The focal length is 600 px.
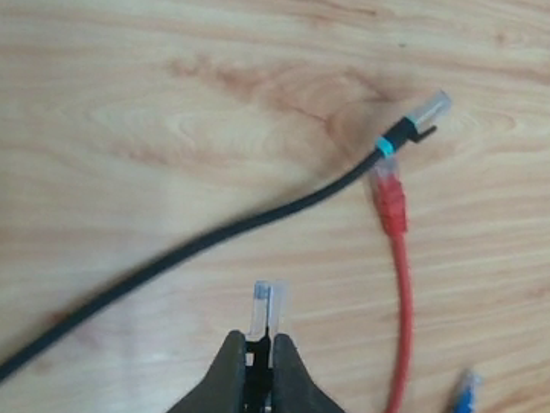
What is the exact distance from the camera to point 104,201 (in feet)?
0.817

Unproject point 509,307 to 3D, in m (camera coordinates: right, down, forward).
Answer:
(0.157, 0.068, 0.396)

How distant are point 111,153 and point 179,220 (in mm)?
42

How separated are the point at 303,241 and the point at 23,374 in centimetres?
14.6

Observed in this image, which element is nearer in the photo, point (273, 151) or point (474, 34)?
point (273, 151)

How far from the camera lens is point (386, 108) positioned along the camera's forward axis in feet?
1.087

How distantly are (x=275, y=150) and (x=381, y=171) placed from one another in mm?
69

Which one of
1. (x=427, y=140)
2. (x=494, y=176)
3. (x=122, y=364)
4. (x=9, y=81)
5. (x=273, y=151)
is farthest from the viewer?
(x=494, y=176)

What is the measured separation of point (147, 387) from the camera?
26.1cm

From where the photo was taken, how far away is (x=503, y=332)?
1.295 feet

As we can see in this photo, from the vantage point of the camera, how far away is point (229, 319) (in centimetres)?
28.3

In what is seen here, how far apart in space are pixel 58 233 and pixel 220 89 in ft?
0.320

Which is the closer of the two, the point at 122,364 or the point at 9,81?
the point at 9,81

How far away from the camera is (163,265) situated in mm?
259

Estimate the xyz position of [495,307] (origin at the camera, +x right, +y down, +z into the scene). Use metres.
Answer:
(0.145, 0.066, 0.388)

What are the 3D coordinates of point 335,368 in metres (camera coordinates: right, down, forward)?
(0.033, 0.088, 0.318)

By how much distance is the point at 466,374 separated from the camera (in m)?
0.376

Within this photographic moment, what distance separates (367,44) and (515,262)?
0.181 m

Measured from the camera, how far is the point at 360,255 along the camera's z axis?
325 mm

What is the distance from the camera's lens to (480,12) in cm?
36.9

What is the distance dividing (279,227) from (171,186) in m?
0.061

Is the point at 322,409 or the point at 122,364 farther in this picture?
the point at 122,364

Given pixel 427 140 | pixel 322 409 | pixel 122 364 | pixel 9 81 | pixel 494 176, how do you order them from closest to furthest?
pixel 322 409 → pixel 9 81 → pixel 122 364 → pixel 427 140 → pixel 494 176
